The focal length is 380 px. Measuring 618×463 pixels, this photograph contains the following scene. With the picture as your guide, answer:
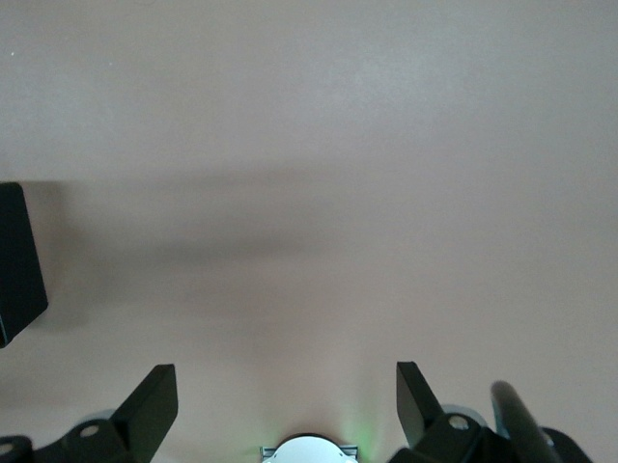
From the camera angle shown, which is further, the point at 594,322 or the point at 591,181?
the point at 594,322

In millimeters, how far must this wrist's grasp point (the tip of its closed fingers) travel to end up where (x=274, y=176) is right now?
427

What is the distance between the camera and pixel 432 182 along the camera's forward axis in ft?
1.832

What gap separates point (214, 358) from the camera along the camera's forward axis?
2.173 ft

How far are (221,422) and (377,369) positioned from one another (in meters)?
0.314

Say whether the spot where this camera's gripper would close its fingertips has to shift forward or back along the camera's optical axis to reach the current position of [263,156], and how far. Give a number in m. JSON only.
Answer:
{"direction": "forward", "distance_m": 0.391}

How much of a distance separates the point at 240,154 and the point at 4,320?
1.349 feet

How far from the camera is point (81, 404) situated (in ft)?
2.305

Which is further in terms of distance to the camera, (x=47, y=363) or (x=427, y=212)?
(x=47, y=363)

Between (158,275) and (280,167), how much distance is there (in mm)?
273

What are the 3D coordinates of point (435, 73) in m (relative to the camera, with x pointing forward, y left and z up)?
(0.513, -0.171, 0.220)

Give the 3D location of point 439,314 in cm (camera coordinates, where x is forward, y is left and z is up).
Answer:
(62.3, -21.5, -13.7)

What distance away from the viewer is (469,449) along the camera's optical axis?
0.095 m

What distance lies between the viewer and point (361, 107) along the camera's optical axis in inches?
20.85

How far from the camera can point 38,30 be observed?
51.2cm

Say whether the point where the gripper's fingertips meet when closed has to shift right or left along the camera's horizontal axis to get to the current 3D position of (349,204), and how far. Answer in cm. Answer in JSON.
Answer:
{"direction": "right", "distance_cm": 6.8}

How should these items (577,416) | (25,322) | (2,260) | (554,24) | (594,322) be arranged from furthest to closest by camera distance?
1. (577,416)
2. (594,322)
3. (25,322)
4. (2,260)
5. (554,24)

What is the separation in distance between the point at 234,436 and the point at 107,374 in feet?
0.864

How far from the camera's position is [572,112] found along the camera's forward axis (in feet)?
1.713

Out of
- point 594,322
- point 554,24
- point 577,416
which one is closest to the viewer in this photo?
point 554,24

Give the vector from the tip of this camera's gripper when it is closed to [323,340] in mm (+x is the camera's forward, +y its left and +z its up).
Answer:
(481, -31, -127)

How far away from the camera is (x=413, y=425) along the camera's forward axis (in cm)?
12.6

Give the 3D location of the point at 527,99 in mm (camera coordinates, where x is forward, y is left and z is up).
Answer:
(519, -303, 187)

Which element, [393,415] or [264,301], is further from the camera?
[393,415]

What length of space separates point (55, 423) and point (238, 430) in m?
0.357

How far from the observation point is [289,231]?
0.588 meters

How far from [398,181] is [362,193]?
0.183 feet
